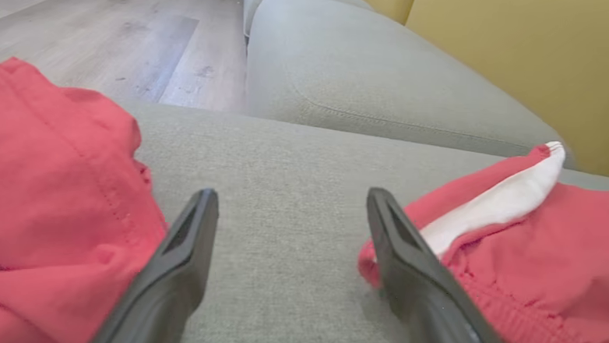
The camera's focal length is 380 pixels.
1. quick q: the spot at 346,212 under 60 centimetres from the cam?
Yep
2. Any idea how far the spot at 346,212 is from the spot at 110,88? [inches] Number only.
45.4
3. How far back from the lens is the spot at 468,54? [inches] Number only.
44.5
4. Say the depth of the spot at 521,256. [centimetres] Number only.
20.2
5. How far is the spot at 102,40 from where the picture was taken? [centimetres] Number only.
150.9
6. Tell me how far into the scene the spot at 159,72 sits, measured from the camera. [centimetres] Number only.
136.8
